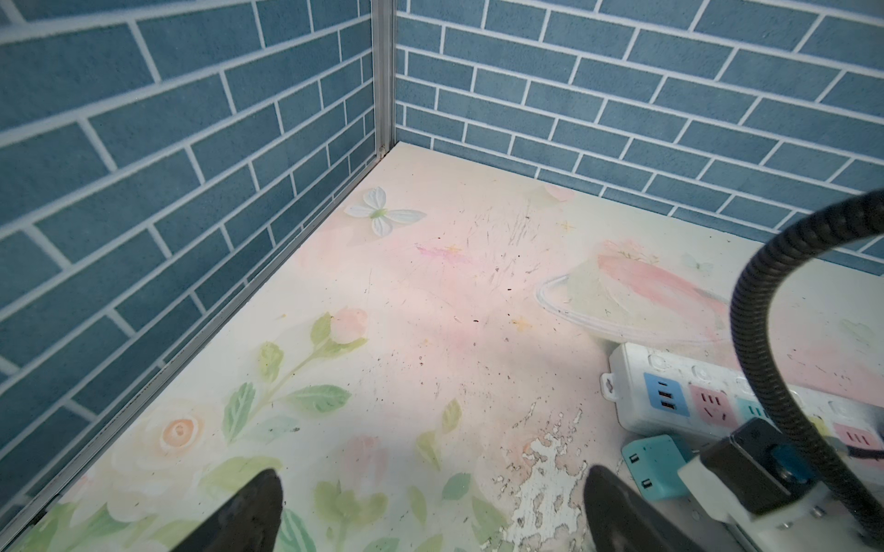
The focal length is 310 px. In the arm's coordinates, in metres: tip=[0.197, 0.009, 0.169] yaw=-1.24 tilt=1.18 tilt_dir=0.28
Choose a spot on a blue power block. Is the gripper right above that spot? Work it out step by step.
Blue power block: pixel (655, 457)
Where the gripper would land: (401, 534)
Gap right in the image ~ 0.203 m
Gap up in the image ~ 0.047 m
Image right, in the arm's axes = (cos(yaw), sin(yaw)) = (cos(-1.24), sin(-1.24)) = (0.325, -0.946)
Image up, in the arm's axes = (-sin(yaw), cos(yaw)) = (0.946, 0.325)
Move = gap right * image right + gap up * image up = 0.203 * (0.325, -0.946) + 0.047 * (0.946, 0.325) = (0.110, -0.177) m
Goal = tip + move = (0.197, 0.009) + (0.110, -0.177) = (0.307, -0.168) m
Distance to move = sqrt(0.110**2 + (-0.177)**2) = 0.208 m
Lined up (within 0.02 m)? 0.208 >= 0.02, so no
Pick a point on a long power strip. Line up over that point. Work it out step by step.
Long power strip: pixel (673, 393)
Where the gripper would land: (401, 534)
Gap right in the image ~ 0.245 m
Gap up in the image ~ 0.098 m
Image right, in the arm's axes = (cos(yaw), sin(yaw)) = (cos(-1.24), sin(-1.24)) = (0.325, -0.946)
Image up, in the arm's axes = (-sin(yaw), cos(yaw)) = (0.946, 0.325)
Move = gap right * image right + gap up * image up = 0.245 * (0.325, -0.946) + 0.098 * (0.946, 0.325) = (0.172, -0.200) m
Goal = tip + move = (0.197, 0.009) + (0.172, -0.200) = (0.369, -0.191) m
Distance to move = sqrt(0.172**2 + (-0.200)**2) = 0.264 m
Lined up to begin with (within 0.02 m)? 0.264 >= 0.02, so no
